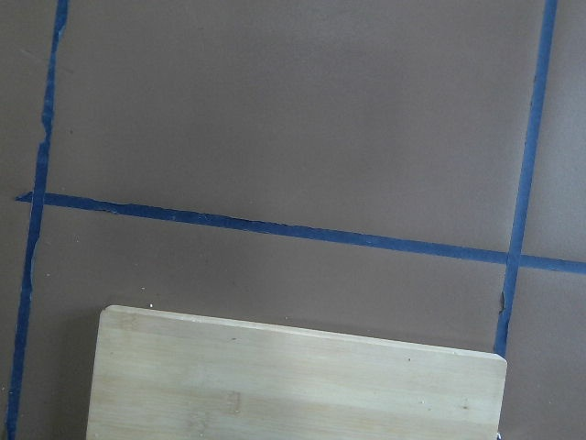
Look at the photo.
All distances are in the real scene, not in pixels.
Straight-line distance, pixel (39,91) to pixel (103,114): 5.6 centimeters.
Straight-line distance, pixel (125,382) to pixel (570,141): 42.3 centimeters.
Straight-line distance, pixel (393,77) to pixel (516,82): 10.5 centimeters.
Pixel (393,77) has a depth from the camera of 35.7 centimeters.
